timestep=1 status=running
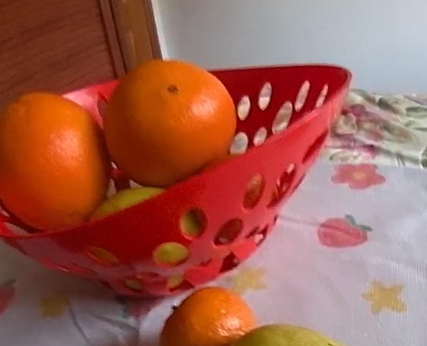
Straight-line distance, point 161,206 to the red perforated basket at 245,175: 0.03 m.
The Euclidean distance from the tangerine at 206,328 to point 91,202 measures 0.11 m.
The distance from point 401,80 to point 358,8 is 0.43 m.
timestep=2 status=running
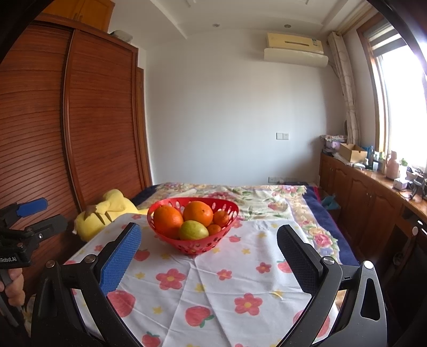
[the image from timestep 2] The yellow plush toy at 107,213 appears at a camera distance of 0.71 m.
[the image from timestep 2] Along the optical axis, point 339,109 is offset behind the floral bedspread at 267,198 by 0.33 m.
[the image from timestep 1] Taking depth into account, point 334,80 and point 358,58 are 1.83 m apart.
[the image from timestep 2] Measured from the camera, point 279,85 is 1.74 m away.
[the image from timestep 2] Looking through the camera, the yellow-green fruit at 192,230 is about 0.34 m away.
